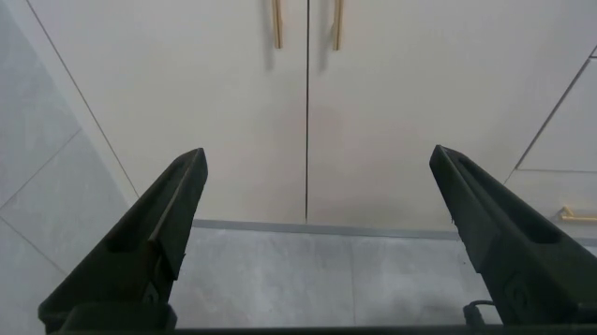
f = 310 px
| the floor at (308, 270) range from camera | 75cm |
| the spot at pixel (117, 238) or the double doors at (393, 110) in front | the spot at pixel (117, 238) |
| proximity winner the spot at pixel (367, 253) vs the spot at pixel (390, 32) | the spot at pixel (390, 32) |
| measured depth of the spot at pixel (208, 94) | 50cm |
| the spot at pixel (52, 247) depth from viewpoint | 51cm |
